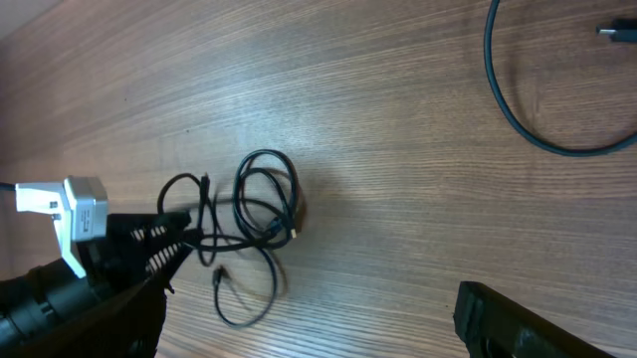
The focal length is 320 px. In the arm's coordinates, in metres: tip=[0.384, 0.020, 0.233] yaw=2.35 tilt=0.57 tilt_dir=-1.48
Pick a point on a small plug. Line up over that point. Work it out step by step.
Small plug: pixel (618, 30)
Going straight down, the gripper lands at: (427, 198)
Offset right in the picture ~ 0.130 m
Offset up in the picture ~ 0.134 m
Picture right, in the arm's axes = (cos(yaw), sin(yaw)) = (cos(2.35), sin(2.35)) = (-0.703, 0.711)
Picture up, in the arm's axes = (-sin(yaw), cos(yaw)) = (-0.711, -0.703)
Move = offset right * picture right + offset up * picture up = 0.130 * (-0.703, 0.711) + 0.134 * (-0.711, -0.703) = (-0.187, -0.002) m
Target = tip + move = (0.384, 0.020) + (-0.187, -0.002) = (0.197, 0.018) m
Distance to move = sqrt((-0.187)**2 + (-0.002)**2) = 0.187 m
Lined up before moving (within 0.02 m)? 0.187 >= 0.02, so no
